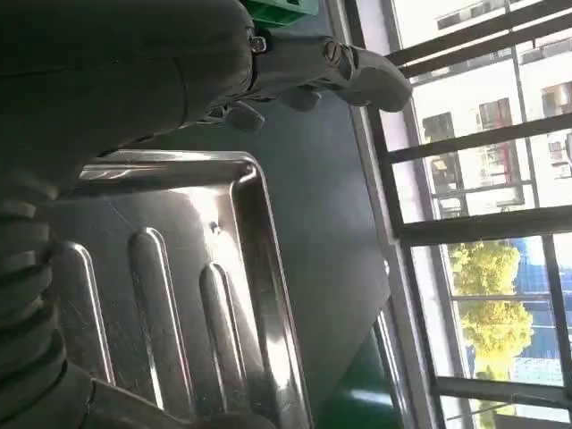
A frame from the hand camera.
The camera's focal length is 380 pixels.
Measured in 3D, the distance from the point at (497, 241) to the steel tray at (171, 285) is 2.46 m.
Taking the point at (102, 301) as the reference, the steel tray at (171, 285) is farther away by 0.04 m.
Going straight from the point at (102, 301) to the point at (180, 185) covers 0.08 m.
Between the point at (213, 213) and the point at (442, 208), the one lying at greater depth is the point at (442, 208).
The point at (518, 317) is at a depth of 2.23 m.
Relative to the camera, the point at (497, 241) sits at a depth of 2.28 m.
